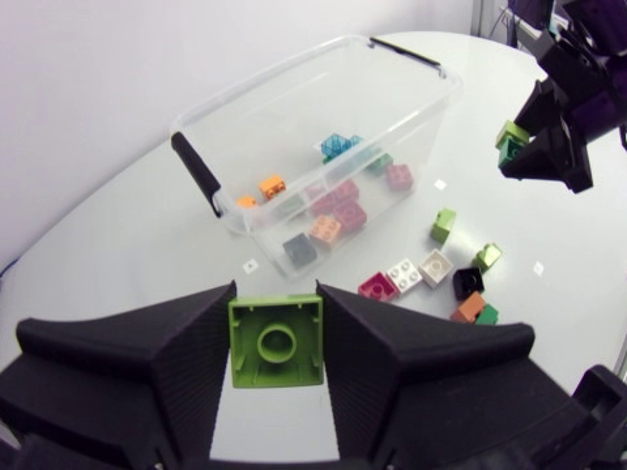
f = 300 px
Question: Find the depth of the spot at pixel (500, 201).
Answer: 15.0 inches

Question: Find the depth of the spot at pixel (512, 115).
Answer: 18.8 inches

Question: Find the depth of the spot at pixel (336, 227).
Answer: 12.4 inches

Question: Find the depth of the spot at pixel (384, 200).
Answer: 14.0 inches

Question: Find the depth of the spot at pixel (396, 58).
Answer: 12.0 inches

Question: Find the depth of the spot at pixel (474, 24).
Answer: 26.6 inches

